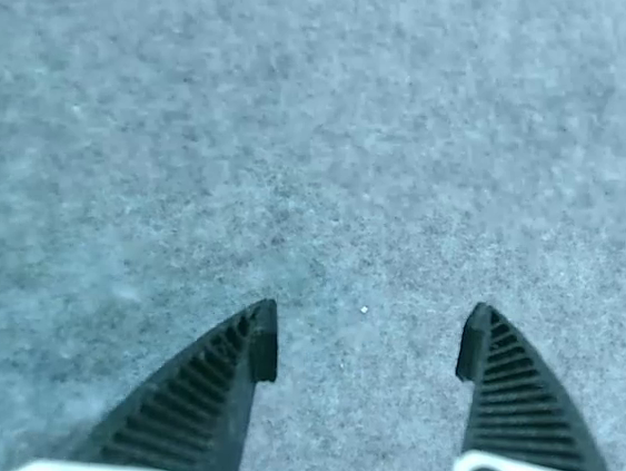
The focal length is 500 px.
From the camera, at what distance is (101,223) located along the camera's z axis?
0.451 feet

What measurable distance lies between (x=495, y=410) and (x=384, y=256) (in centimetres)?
7.1

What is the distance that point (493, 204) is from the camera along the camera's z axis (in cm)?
17.0

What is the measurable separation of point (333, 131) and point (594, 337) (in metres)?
0.114

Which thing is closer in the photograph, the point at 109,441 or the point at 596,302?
the point at 109,441

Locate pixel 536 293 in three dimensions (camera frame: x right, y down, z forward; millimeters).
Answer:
(75, 19, 169)

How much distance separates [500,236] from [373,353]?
0.060 meters

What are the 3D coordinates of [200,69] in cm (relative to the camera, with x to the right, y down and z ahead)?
(-3.4, -5.0, 15.1)

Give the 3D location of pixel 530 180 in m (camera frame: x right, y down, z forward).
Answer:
(0.076, -0.019, 0.175)

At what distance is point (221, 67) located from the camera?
0.501ft

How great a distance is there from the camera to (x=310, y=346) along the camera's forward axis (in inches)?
5.77

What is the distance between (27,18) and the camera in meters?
0.140

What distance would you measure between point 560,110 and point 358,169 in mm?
84

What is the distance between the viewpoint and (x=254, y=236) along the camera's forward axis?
0.147 meters

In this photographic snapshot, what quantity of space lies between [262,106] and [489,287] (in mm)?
94

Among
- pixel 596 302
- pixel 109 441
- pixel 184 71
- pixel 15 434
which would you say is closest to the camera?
pixel 109 441

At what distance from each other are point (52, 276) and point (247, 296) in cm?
5.1

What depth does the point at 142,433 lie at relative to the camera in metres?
0.085

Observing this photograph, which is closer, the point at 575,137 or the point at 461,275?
the point at 461,275

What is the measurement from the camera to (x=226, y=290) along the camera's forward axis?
14.3 centimetres

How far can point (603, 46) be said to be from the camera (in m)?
0.194

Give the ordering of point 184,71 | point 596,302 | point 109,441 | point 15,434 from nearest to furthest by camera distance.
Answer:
point 109,441
point 15,434
point 184,71
point 596,302

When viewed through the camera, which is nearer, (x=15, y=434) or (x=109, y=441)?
(x=109, y=441)
